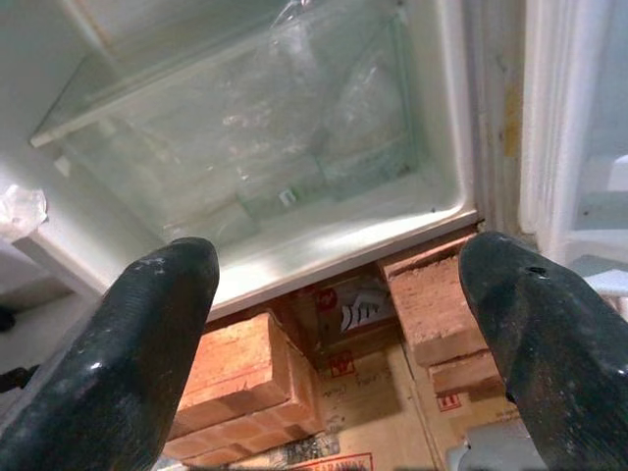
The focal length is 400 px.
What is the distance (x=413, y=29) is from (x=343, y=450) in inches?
19.86

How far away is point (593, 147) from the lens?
0.711 feet

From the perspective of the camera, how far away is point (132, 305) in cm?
6.4

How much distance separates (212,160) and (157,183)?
69 mm

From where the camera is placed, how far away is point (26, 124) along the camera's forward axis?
1.311 feet

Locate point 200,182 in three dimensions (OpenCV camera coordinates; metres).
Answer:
(-0.134, -0.063, 0.473)

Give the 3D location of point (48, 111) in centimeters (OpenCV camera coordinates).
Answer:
(-29.0, -13.5, 43.8)

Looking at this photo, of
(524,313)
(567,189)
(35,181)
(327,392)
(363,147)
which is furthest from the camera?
(327,392)

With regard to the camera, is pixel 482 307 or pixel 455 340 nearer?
pixel 482 307

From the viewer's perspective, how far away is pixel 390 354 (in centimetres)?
59.9

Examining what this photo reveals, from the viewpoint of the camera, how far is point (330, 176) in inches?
19.51

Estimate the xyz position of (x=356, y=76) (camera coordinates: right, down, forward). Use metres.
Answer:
(0.043, -0.164, 0.413)

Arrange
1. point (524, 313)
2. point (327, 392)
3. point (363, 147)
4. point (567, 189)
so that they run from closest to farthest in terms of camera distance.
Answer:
point (524, 313)
point (567, 189)
point (363, 147)
point (327, 392)

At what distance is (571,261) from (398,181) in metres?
0.24

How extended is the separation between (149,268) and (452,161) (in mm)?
377

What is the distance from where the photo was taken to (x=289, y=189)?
1.646 ft

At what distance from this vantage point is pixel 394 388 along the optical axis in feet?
1.85

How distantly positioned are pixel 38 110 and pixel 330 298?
0.49m

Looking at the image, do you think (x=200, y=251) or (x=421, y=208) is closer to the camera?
(x=200, y=251)

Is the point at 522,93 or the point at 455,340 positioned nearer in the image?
the point at 522,93

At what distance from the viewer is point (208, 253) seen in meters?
0.10

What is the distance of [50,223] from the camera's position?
0.38 m

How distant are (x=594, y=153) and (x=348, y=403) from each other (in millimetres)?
466
